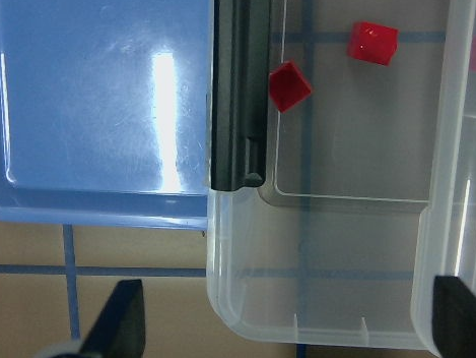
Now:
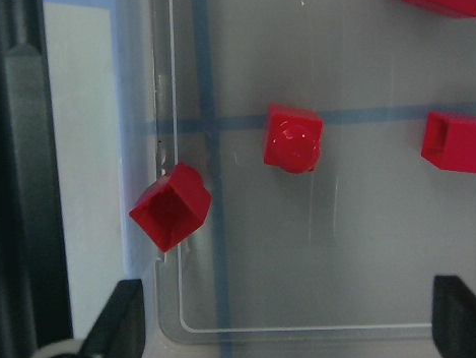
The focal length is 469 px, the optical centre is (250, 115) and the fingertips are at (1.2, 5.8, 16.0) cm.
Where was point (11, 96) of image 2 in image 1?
out of view
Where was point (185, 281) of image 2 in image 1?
[280, 152]
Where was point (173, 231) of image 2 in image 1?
[285, 100]
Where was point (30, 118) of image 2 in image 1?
out of view
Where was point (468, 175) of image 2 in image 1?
out of view
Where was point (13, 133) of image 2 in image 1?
out of view
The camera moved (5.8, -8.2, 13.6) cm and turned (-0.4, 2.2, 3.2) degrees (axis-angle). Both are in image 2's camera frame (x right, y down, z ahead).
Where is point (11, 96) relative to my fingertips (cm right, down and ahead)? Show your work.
In image 1: out of view, so can't triangulate
Depth ≈ 14.5 cm
Right of the camera = (x - centre x) * depth / focal length = (11 - 250) * 14.5 / 469 = -7.4 cm
Down from the camera = (y - centre y) * depth / focal length = (96 - 115) * 14.5 / 469 = -0.6 cm
Offset = (right, down, depth) - fingertips = (-7.4, -0.6, 14.5) - (1.2, 5.8, 16.0) = (-8.6, -6.4, -1.5) cm
Would closing now pinch that exact spot? no
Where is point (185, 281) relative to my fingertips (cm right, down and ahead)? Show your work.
In image 1: (280, 152)
Lens distortion: small
Corrected for the turn = (280, 152) rotated by (0.4, -2.2, -3.2) degrees = (264, 147)
Shift in y = 147 - 281 = -134 px
Pixels from centre = 147 - 115 = 32 px
Depth = (focal length * move down - pixels from centre * move ahead) / shift = (469 * (-8.2) - 32 * 13.6) / (-134) = (-3845.8 - 435.2) / (-134) = -4281 / (-134) = 31.9 cm
Right of the camera = (x - centre x) * depth / focal length = (185 - 250) * 31.9 / 469 = -4.4 cm
Down from the camera = (y - centre y) * depth / focal length = (281 - 115) * 31.9 / 469 = 11.3 cm
Offset = (right, down, depth) - fingertips = (-4.4, 11.3, 31.9) - (1.2, 5.8, 16.0) = (-5.6, 5.5, 15.9) cm
Would closing now pinch that exact spot? no
